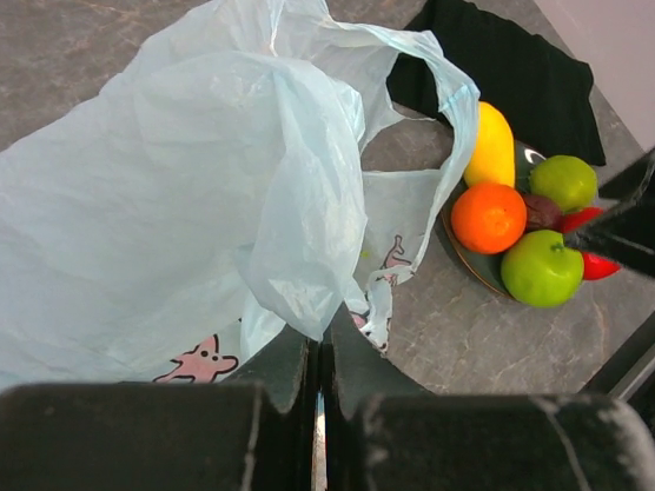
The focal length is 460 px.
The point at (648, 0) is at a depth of 649 millimetres.
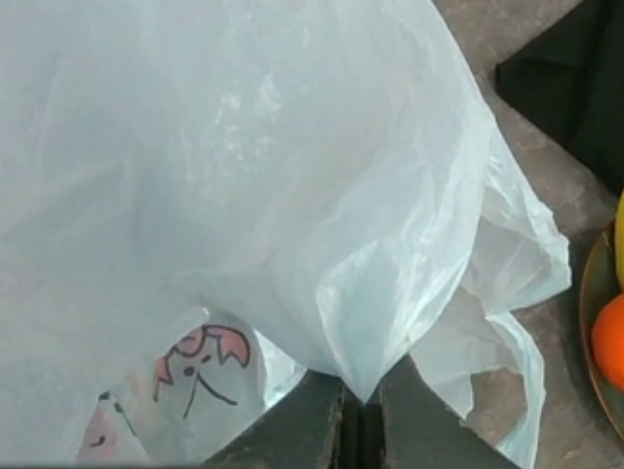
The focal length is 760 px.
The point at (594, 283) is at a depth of 534 millimetres.
